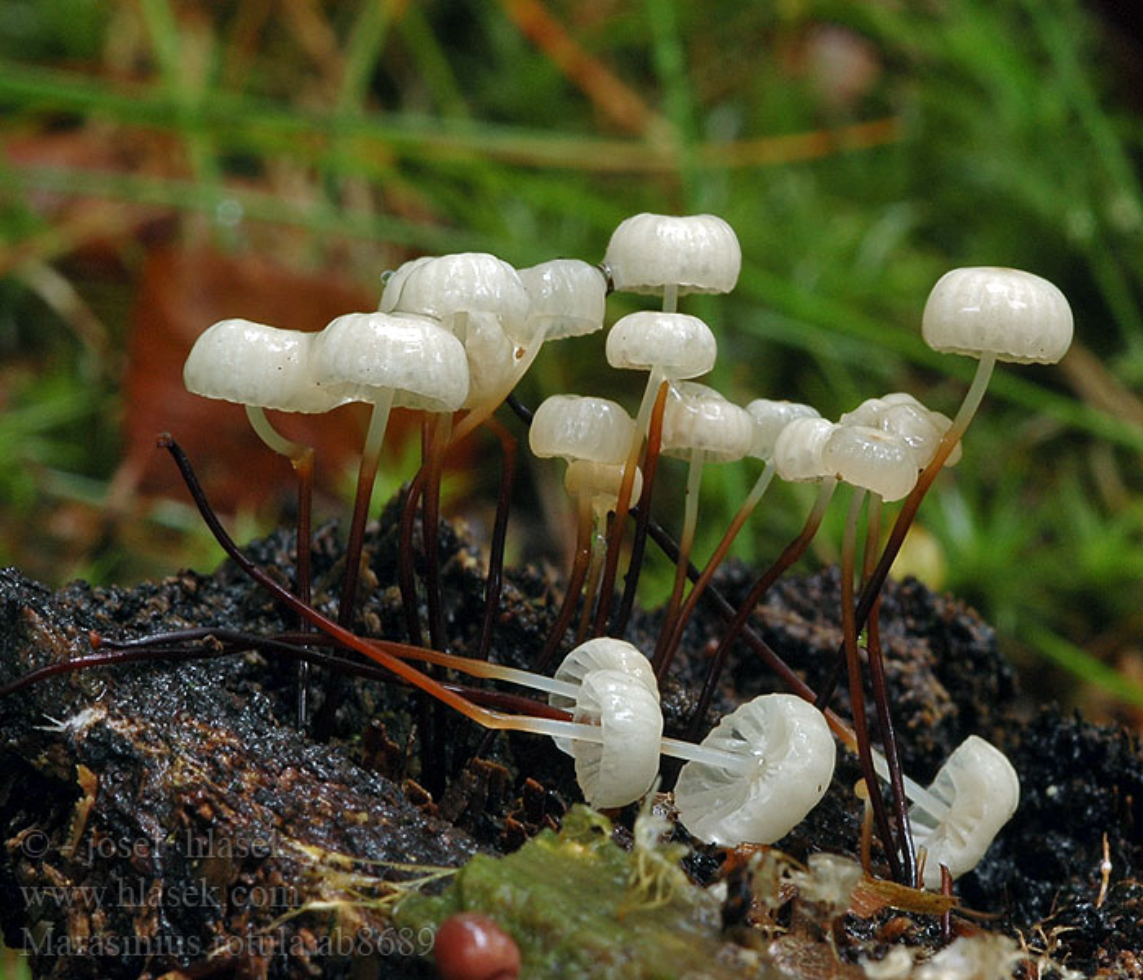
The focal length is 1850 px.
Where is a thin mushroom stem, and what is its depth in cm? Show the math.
Pixel: (858, 686)
Endpoints: (854, 487), (893, 879)
Span in pixels = √((893 - 854)² + (879 - 487)²) = 394 px
True span ≈ 2.1 cm
Depth = focal length · true span / span in pixels = 1850 · 2.1 / 394 = 9.9 cm
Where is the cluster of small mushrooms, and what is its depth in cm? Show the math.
Pixel: (609, 476)
Endpoints: (217, 325), (1014, 776)
Span in pixels = √((1014 - 217)² + (776 - 325)²) = 916 px
True span ≈ 4.6 cm
Depth = focal length · true span / span in pixels = 1850 · 4.6 / 916 = 9.3 cm
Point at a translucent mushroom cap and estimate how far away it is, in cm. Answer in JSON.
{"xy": [763, 775], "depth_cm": 9.0}
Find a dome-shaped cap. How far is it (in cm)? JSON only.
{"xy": [257, 368], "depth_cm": 8.9}
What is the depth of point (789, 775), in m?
0.09
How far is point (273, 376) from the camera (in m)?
0.09
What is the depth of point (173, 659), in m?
0.09
